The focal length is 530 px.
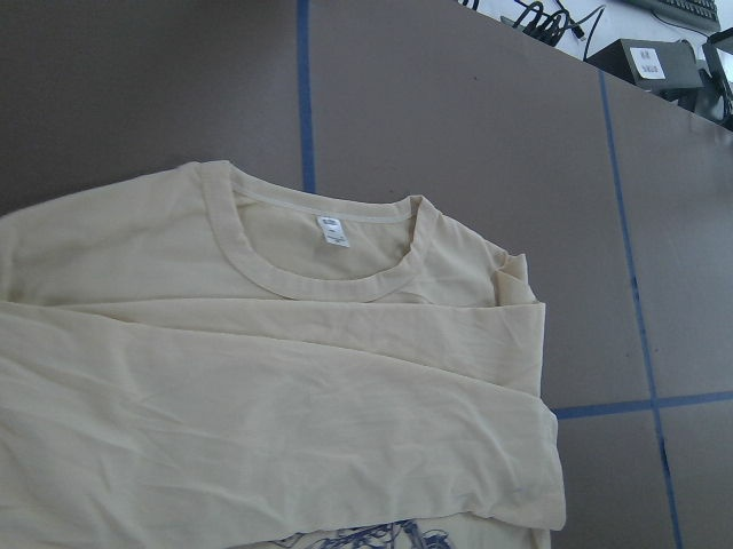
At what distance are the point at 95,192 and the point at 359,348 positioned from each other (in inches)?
7.60

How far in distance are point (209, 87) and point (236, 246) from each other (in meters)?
0.11

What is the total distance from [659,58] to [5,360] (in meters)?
0.94

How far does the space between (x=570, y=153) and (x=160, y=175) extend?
0.44 meters

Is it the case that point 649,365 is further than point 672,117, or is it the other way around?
point 672,117

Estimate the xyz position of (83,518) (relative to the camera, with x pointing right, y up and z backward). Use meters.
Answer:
(-0.137, -0.116, -0.256)

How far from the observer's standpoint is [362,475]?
35.4cm

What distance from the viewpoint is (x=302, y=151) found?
39.2 centimetres

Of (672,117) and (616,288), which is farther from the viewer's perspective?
(672,117)

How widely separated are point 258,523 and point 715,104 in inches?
42.95

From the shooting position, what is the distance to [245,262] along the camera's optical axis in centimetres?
34.6

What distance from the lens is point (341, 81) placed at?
1.395 feet

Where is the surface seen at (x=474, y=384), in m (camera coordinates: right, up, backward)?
(0.084, -0.084, -0.415)

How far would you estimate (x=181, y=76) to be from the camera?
0.35 metres

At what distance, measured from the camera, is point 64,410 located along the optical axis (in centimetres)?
27.1

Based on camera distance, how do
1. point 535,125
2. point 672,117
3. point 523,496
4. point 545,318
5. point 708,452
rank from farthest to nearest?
point 672,117
point 708,452
point 535,125
point 545,318
point 523,496

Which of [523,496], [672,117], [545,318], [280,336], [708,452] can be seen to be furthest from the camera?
[672,117]

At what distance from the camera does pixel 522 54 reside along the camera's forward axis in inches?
22.39

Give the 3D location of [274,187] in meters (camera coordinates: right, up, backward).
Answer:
(-0.064, 0.063, -0.369)

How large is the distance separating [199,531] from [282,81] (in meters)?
0.30

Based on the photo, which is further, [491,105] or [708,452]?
[708,452]

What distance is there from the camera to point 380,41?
0.46 m

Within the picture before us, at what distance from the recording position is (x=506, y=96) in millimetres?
538
